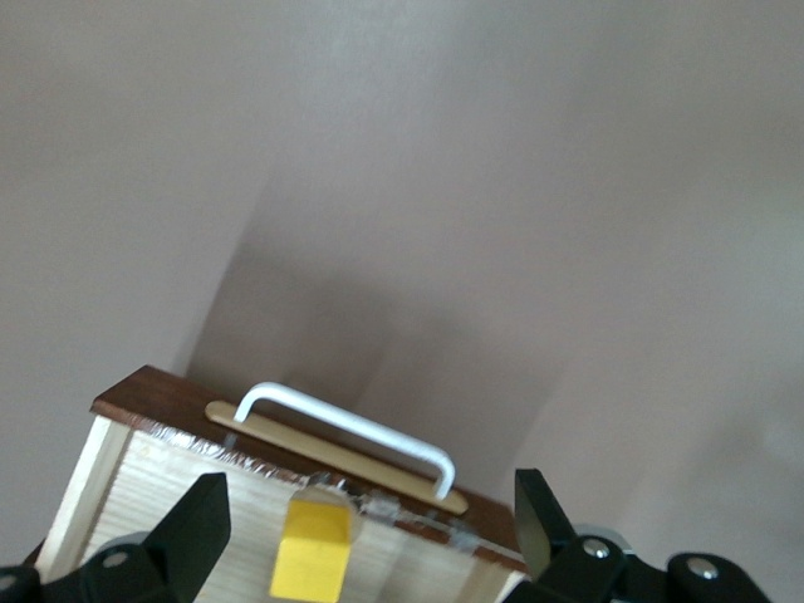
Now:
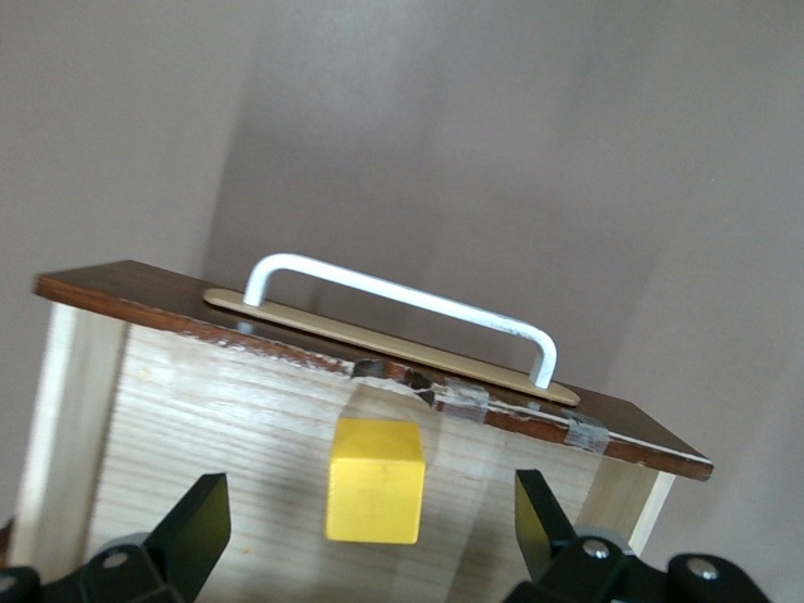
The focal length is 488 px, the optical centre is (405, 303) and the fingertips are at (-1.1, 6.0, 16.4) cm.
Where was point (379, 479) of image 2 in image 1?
[315, 555]
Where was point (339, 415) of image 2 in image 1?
[292, 496]
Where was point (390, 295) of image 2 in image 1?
[339, 422]
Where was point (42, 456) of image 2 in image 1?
[66, 518]
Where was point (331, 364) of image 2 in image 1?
[292, 479]
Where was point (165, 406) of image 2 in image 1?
[157, 478]
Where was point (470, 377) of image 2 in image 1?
[390, 488]
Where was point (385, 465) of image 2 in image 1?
[320, 545]
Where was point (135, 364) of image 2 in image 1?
[138, 444]
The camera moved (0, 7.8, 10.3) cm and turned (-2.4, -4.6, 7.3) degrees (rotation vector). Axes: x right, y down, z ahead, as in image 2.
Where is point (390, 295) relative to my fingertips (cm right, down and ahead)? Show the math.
In image 1: (339, 422)
Lens distortion: small
Corrected for the turn = (339, 422) rotated by (2.4, 4.6, -7.3) degrees = (393, 405)
Disparity in y = 405 - 295 = 110 px
Pixels from centre = 405 - 303 = 102 px
Depth = (focal length * move down - pixels from centre * move ahead) / disparity = (488 * 7.8 - 102 * 10.3) / 110 = (3806.4 - 1050.6) / 110 = 2755.8 / 110 = 25.1 cm
Right of the camera = (x - centre x) * depth / focal length = (390 - 405) * 25.1 / 488 = -0.8 cm
Down from the camera = (y - centre y) * depth / focal length = (295 - 303) * 25.1 / 488 = -0.4 cm
From the fingertips = (right, down, depth) - fingertips = (-0.8, -0.4, 25.1) - (-1.1, 6.0, 16.4) = (0.3, -6.4, 8.7) cm
Would closing now pinch that exact spot? no
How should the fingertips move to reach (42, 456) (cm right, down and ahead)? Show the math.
In image 1: (66, 518)
Lens distortion: small
Corrected for the turn = (66, 518) rotated by (2.4, 4.6, -7.3) degrees = (153, 521)
Disparity in x = 153 - 42 = 111 px
Pixels from centre = 153 - 405 = -252 px
Depth = (focal length * move right - pixels from centre * move ahead) / disparity = (488 * 0 - (-252) * 10.3) / 111 = (0 - (-2595.6)) / 111 = 2595.6 / 111 = 23.4 cm
Right of the camera: about -17.7 cm
Down from the camera: about 7.4 cm
From the fingertips = (right, down, depth) - fingertips = (-17.7, 7.4, 23.4) - (-1.1, 6.0, 16.4) = (-16.6, 1.4, 7.0) cm
Would closing now pinch that exact spot? no
